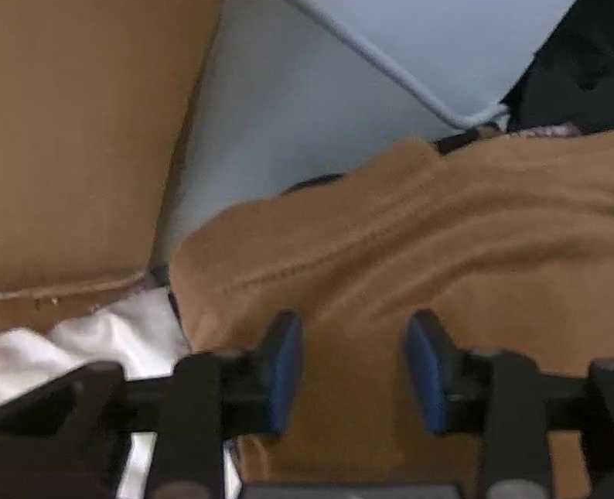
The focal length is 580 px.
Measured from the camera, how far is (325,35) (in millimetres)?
202

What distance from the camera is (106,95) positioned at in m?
0.139

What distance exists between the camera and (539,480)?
6.5 cm

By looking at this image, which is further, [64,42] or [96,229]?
[96,229]

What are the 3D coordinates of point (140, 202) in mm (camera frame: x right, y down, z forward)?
(-60, -16, 200)

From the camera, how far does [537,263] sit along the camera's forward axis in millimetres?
192

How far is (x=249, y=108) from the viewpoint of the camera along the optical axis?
22.0 cm

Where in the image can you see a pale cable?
(356, 43)

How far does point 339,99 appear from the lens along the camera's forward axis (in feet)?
0.779

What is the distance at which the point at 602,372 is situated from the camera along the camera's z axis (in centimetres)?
9.0

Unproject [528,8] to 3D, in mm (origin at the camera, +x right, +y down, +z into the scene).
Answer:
(103, -112, 237)

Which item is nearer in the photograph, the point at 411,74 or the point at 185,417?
the point at 185,417

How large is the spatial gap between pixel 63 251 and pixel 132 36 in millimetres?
129

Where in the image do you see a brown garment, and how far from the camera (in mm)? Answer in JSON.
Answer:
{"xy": [457, 237], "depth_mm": 179}

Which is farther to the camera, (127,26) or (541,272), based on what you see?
(541,272)

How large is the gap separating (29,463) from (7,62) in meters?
0.093

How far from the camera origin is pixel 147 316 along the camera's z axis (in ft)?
0.837

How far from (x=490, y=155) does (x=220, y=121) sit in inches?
4.09

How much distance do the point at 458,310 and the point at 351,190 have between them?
49 mm
